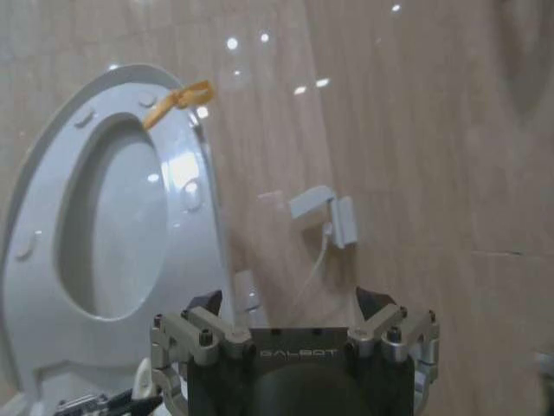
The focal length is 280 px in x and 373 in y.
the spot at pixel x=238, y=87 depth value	0.89 meters
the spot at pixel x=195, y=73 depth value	0.89 meters
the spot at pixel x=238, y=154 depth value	0.88 meters
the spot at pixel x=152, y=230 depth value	0.54 meters
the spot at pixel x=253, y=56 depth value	0.90 meters
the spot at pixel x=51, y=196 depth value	0.54 meters
